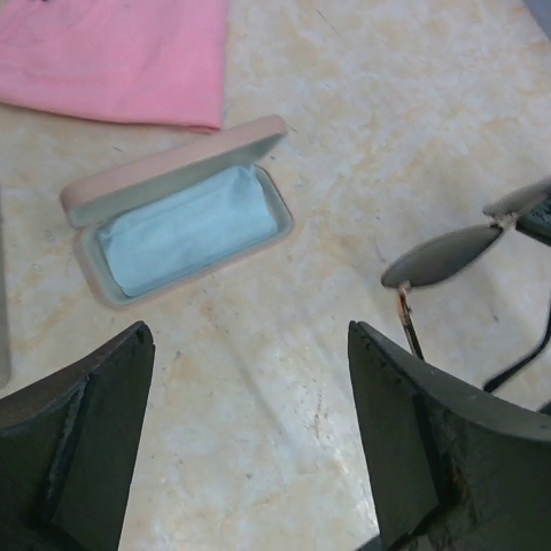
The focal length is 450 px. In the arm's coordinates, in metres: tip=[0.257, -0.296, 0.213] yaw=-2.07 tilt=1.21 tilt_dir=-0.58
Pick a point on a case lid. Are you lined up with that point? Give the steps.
Case lid: pixel (98, 198)
Going straight down, the gripper lands at: (197, 386)
Offset right in the picture: about -0.073 m
Offset up in the picture: about 0.102 m
Picture right, in the arm's axes = (cos(yaw), sin(yaw)) = (cos(-2.07), sin(-2.07)) = (-0.479, -0.878)
Picture up, in the arm's axes = (-sin(yaw), cos(yaw)) = (0.878, -0.479)
Move = offset right * picture right + offset up * picture up = -0.073 * (-0.479, -0.878) + 0.102 * (0.878, -0.479) = (0.125, 0.015) m
Goal = tip + move = (0.257, -0.296) + (0.125, 0.015) = (0.382, -0.281) m
Length of the move = sqrt(0.125^2 + 0.015^2) = 0.126 m
Lined up (within 0.02 m)? 0.126 >= 0.02, so no
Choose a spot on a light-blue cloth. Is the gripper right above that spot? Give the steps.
Light-blue cloth: pixel (171, 238)
Going straight down, the gripper lands at: (197, 386)
Offset right in the picture: about -0.025 m
Offset up in the picture: about 0.111 m
Picture right, in the arm's axes = (cos(yaw), sin(yaw)) = (cos(-2.07), sin(-2.07)) = (-0.479, -0.878)
Picture up, in the arm's axes = (-sin(yaw), cos(yaw)) = (0.878, -0.479)
Move = offset right * picture right + offset up * picture up = -0.025 * (-0.479, -0.878) + 0.111 * (0.878, -0.479) = (0.109, -0.031) m
Goal = tip + move = (0.257, -0.296) + (0.109, -0.031) = (0.366, -0.327) m
Length of the move = sqrt(0.109^2 + (-0.031)^2) = 0.113 m
Lined up (within 0.02 m)? 0.113 >= 0.02, so no
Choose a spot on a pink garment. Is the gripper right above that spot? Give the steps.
Pink garment: pixel (141, 62)
Going straight down, the gripper lands at: (197, 386)
Offset right in the picture: about -0.060 m
Offset up in the picture: about 0.257 m
Picture right, in the arm's axes = (cos(yaw), sin(yaw)) = (cos(-2.07), sin(-2.07)) = (-0.479, -0.878)
Picture up, in the arm's axes = (-sin(yaw), cos(yaw)) = (0.878, -0.479)
Move = offset right * picture right + offset up * picture up = -0.060 * (-0.479, -0.878) + 0.257 * (0.878, -0.479) = (0.254, -0.070) m
Goal = tip + move = (0.257, -0.296) + (0.254, -0.070) = (0.511, -0.366) m
Length of the move = sqrt(0.254^2 + (-0.070)^2) = 0.263 m
Lined up (within 0.02 m)? 0.263 >= 0.02, so no
